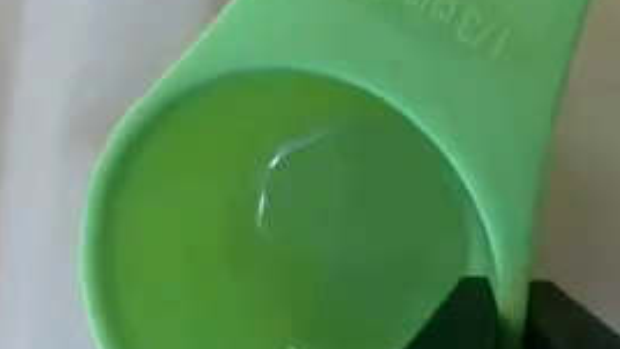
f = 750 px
Checking: how far is the green measuring cup seen at (288, 264) from my camera right now in cm? Digits only.
=> 13.4
Checking: how far is the surface at (440, 345) from my camera right now in cm? Digits only.
=> 8.1
Checking: how far is the surface at (33, 102) from my camera right now in cm? Digits only.
=> 16.9
Checking: how far is the surface at (598, 107) from my camera right now in cm? Digits only.
=> 12.3
